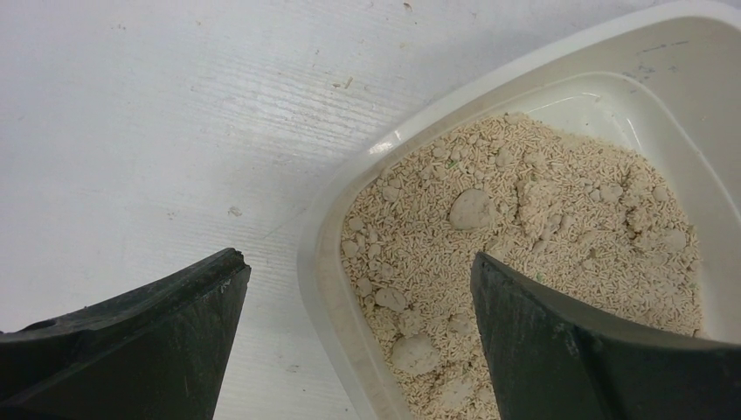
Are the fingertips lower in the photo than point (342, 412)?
No.
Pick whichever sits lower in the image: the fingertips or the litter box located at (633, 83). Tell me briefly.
In the image, the fingertips appear lower than the litter box located at (633, 83).
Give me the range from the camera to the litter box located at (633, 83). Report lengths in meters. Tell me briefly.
Maybe 0.247 m.
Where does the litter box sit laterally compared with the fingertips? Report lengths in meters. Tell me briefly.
Probably 0.179 m right.
